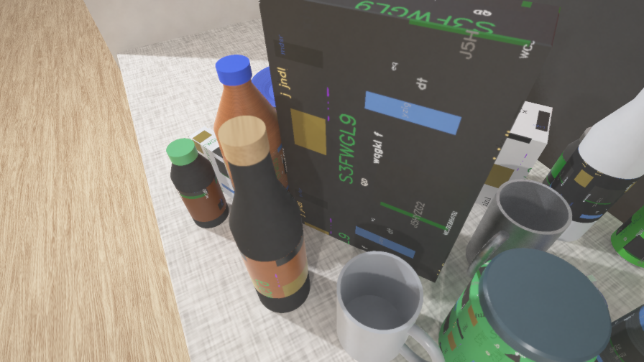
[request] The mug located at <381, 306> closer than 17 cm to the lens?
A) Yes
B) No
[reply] B)
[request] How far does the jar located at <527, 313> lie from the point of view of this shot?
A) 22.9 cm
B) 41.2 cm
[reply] A)
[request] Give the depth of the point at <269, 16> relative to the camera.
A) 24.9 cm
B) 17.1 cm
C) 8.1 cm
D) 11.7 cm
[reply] A)
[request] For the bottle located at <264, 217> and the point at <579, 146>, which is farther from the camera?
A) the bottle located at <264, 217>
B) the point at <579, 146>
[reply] B)
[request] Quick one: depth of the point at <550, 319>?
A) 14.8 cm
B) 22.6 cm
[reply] B)
